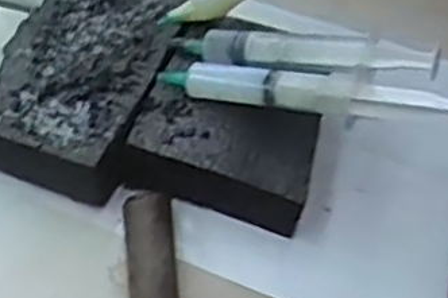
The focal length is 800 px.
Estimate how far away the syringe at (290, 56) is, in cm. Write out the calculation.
Opposite edges: (173, 46), (439, 58)
True size ≈ 12.4 cm
Apparent size = sqrt((439 - 173)^2 + (58 - 46)^2) = 266 px
Distance = focal length * true size / apparent size = 800 * 12.4 / 266 = 37.3 cm
